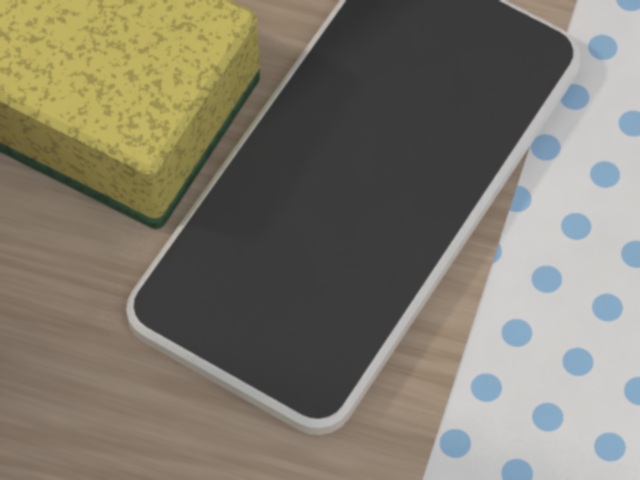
Prompt: Less than 1 meter between the lens and point column 244, row 47? Answer in JSON.
Response: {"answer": true}

Prompt: how far away is point column 391, row 330 from the camera in this shot
[meters] No need to be exact. Answer in JSON.
Response: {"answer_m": 0.82}

Prompt: If you stretched a string from point column 65, row 298 straight to the phone @ column 351, row 200, how long would it be? [meters] No need to be exact. Answer in JSON.
Response: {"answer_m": 0.09}

Prompt: What's the z-distance of the phone @ column 351, row 200 from the camera? [meters] No need to be exact. Answer in JSON.
Response: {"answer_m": 0.84}

Prompt: What's the distance to point column 337, row 191 from the camera position? [meters] No need to be exact. Answer in JSON.
Response: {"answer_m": 0.84}

Prompt: the depth at point column 162, row 72? [meters] No need to be exact. Answer in JSON.
Response: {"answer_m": 0.83}

